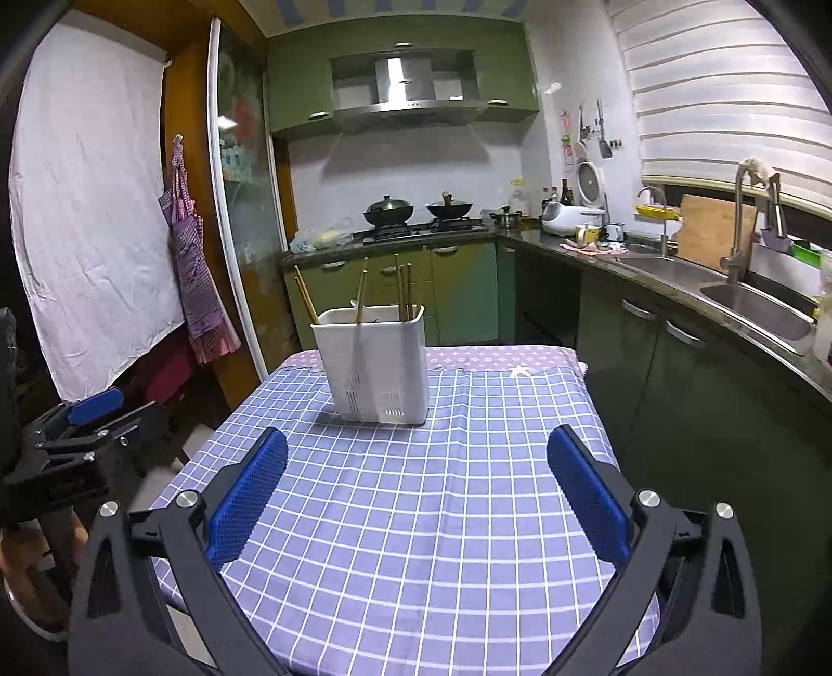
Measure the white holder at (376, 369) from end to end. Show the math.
True size ≈ 16.5 cm
Opposite edges: (367, 307), (373, 421)
Apparent size = √((373 - 367)² + (421 - 307)²) = 114 px
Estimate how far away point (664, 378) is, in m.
0.642
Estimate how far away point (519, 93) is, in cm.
155.6
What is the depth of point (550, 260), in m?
1.200
